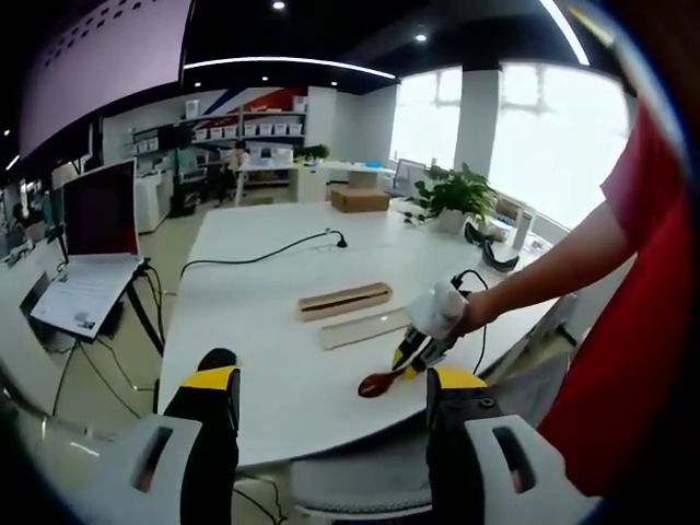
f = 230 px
<question>The spot at <436, 304> is how far from the camera?</question>
<answer>26 centimetres.</answer>
<question>farther from camera: the spot at <516, 166> than the spot at <277, 130>? Answer yes or no.</question>
<answer>No.</answer>
<question>Depth difference? the spot at <376, 90> vs. the spot at <473, 214>.</question>
<answer>326 centimetres.</answer>
